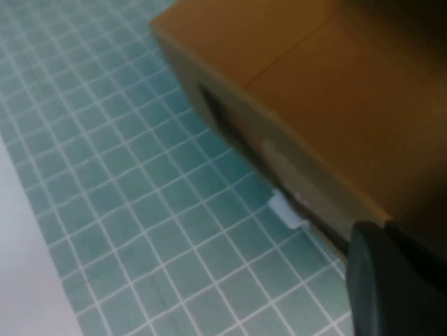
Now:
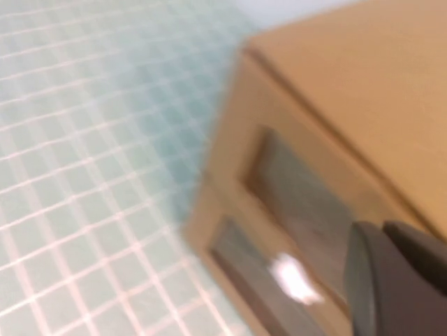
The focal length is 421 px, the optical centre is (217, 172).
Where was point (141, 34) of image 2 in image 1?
out of view
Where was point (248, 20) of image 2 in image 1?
out of view
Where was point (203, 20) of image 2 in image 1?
out of view
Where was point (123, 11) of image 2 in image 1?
out of view
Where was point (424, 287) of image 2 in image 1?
on the gripper
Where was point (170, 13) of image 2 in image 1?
out of view
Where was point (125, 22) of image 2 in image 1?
out of view
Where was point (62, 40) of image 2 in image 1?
out of view
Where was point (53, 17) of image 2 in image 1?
out of view
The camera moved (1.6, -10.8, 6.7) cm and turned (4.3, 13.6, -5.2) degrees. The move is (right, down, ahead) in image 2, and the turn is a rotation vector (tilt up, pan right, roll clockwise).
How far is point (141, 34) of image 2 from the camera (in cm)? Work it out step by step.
Match in image 1: out of view, so can't triangulate
Estimated depth ≈ 67.4 cm
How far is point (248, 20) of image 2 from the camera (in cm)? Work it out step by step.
Match in image 1: out of view, so can't triangulate
Estimated depth ≈ 74.8 cm
